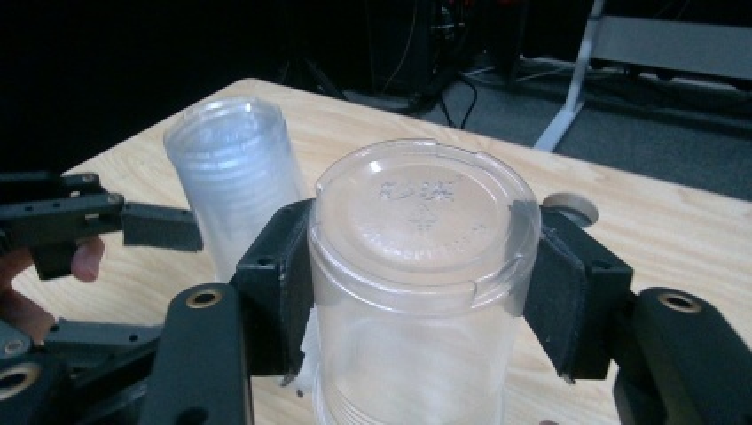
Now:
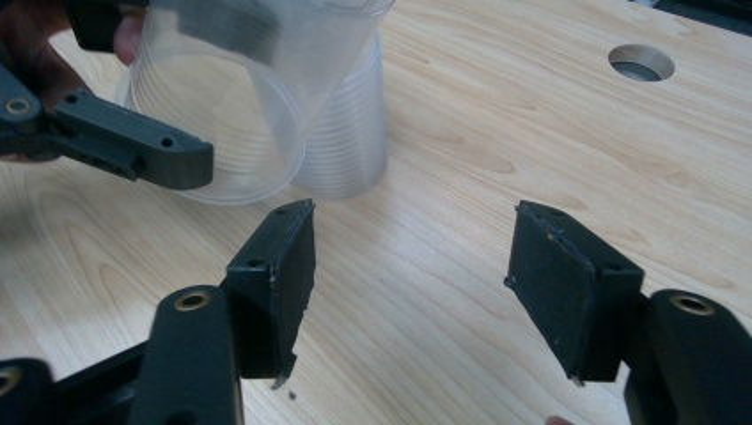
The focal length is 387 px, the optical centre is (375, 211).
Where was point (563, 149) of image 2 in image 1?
hidden
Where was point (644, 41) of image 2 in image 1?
[569, 189]
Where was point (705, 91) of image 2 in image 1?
[627, 233]
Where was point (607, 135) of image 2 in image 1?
hidden
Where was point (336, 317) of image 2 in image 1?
out of view
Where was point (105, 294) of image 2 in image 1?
out of view
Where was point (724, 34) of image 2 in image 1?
[630, 178]
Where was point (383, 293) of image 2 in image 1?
out of view
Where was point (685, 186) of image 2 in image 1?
hidden
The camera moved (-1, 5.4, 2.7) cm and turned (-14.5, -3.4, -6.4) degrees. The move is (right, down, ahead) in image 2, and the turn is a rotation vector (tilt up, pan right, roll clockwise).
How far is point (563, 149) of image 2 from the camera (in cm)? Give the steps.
In image 1: hidden, so can't triangulate
Estimated depth ≈ 27.0 cm
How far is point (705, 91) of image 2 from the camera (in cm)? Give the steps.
In image 1: (627, 233)
Lens distortion: small
Without the rotation = (627, 233) rotated by (14.5, 3.4, 6.4) degrees = (665, 164)
Shift in y = 164 - 91 = 73 px
Pixels from centre = 164 - 211 = -47 px
Depth = (focal length × move down - pixels from centre × move ahead) / shift = (387 × 5.4 - (-47) × 2.7) / 73 = (2089.8 - (-126.9)) / 73 = 2216.7 / 73 = 30.4 cm
